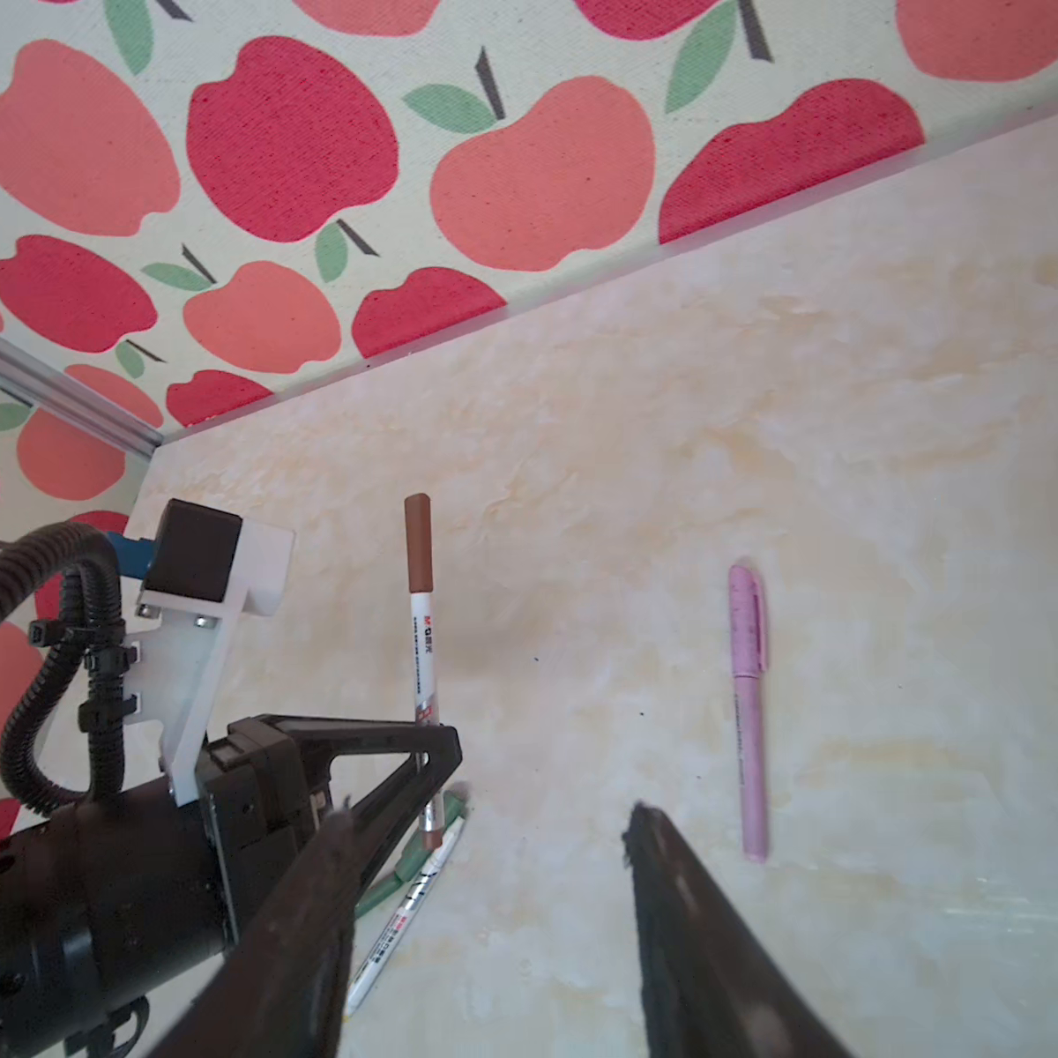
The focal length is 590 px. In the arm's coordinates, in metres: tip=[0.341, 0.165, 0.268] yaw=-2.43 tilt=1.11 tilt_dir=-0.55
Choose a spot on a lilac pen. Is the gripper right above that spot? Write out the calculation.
Lilac pen: pixel (749, 715)
Going straight down, the gripper lands at: (762, 877)
Offset right in the picture ≈ 0.012 m (as if seen from straight overhead; perspective puts the point's pixel left of the landing spot)
Offset up in the picture ≈ 0.066 m
Picture right, in the arm's axes = (cos(yaw), sin(yaw)) = (cos(-2.43), sin(-2.43)) = (-0.757, -0.653)
Picture up, in the arm's axes = (-sin(yaw), cos(yaw)) = (0.653, -0.757)
Move = offset right × picture right + offset up × picture up = 0.012 × (-0.757, -0.653) + 0.066 × (0.653, -0.757) = (0.034, -0.058) m
Goal = tip + move = (0.341, 0.165) + (0.034, -0.058) = (0.375, 0.107) m
Distance to move = √(0.034² + (-0.058)²) = 0.067 m
Lined up (within 0.02 m)? 0.067 ≥ 0.02, so no
